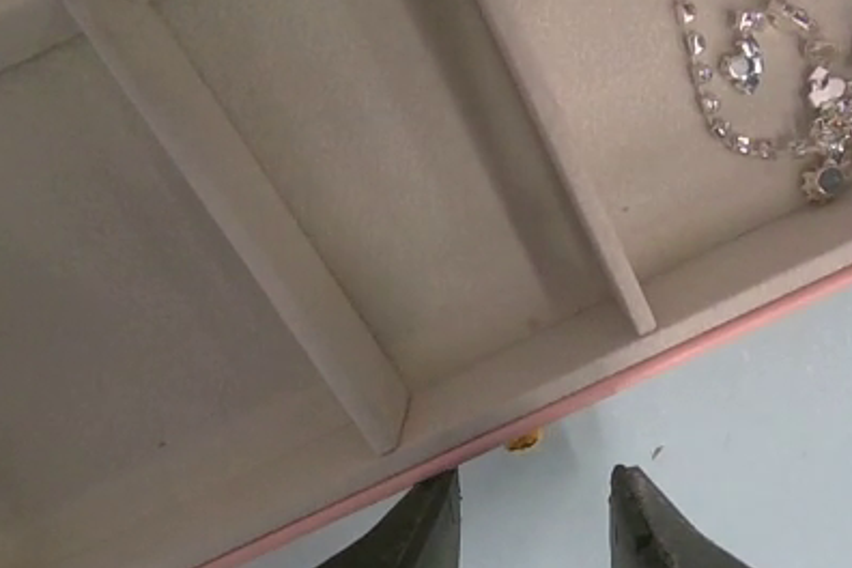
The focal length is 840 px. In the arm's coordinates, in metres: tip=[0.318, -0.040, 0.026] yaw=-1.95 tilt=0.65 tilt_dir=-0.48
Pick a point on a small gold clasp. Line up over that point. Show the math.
Small gold clasp: at (521, 439)
Where the gripper would land: (523, 453)
Gap right in the picture ≈ -0.002 m
Gap up in the picture ≈ 0.010 m
Picture right, in the arm's axes = (cos(yaw), sin(yaw)) = (cos(-1.95), sin(-1.95)) = (-0.370, -0.929)
Picture up, in the arm's axes = (-sin(yaw), cos(yaw)) = (0.929, -0.370)
Move = gap right × picture right + gap up × picture up = -0.002 × (-0.370, -0.929) + 0.010 × (0.929, -0.370) = (0.010, -0.002) m
New position = tip + move = (0.318, -0.040) + (0.010, -0.002) = (0.328, -0.042) m
Distance to move = √(0.010² + (-0.002)²) = 0.010 m
Already lined up (within 0.02 m)? 0.010 < 0.02, so yes
